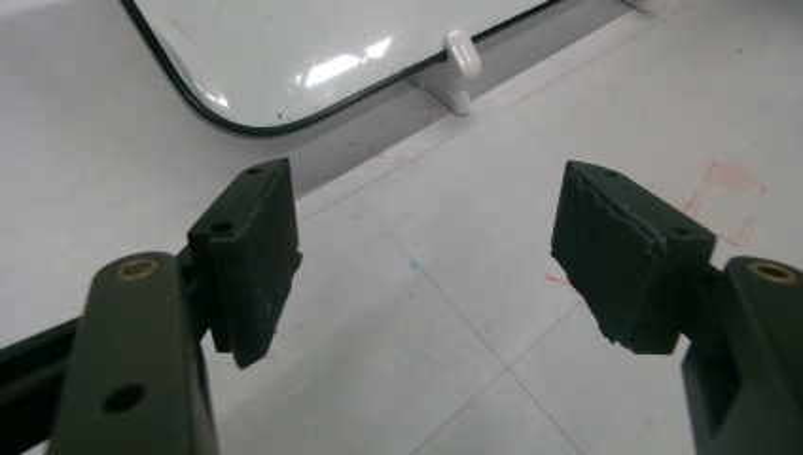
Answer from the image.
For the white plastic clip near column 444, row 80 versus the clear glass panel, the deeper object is the white plastic clip.
